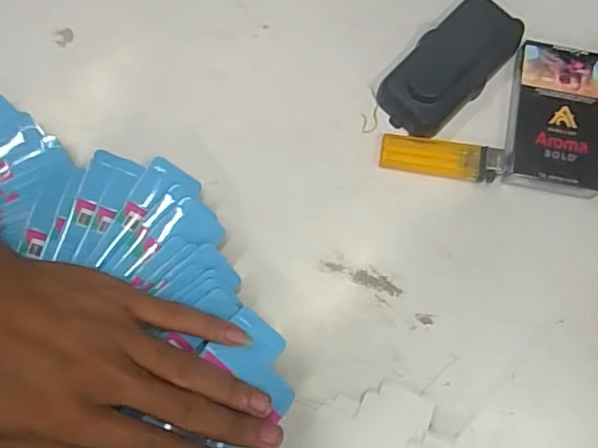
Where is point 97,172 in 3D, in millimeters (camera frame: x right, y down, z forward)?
(-121, -31, 328)

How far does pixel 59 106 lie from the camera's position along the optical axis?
37.2 centimetres

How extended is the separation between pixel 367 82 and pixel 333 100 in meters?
0.026

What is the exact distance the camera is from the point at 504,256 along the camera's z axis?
1.123 feet

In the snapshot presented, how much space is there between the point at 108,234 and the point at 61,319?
6.7 cm

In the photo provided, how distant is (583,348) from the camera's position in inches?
13.01

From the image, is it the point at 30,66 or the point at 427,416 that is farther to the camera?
the point at 30,66

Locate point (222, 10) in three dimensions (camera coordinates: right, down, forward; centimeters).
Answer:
(-5.3, -15.0, 38.5)

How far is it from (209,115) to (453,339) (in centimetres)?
21.9

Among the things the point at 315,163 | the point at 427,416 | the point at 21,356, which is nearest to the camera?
the point at 21,356

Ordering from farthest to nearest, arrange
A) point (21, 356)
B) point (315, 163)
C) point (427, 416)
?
point (315, 163)
point (427, 416)
point (21, 356)

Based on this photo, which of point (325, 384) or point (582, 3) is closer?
point (325, 384)

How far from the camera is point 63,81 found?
37.7 centimetres

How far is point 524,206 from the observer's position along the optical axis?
349 millimetres

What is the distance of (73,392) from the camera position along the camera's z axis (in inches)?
10.18

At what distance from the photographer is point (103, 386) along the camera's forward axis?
26.3 centimetres

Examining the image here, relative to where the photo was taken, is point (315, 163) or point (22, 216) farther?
point (315, 163)

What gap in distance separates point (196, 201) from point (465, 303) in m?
0.181

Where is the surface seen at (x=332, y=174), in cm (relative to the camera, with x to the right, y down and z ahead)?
(2.3, -3.3, 36.1)

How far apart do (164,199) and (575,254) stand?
0.263m

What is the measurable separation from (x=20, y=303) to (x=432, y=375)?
23.2 centimetres

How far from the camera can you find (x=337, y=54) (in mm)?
379

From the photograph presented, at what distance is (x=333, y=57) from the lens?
0.379 metres
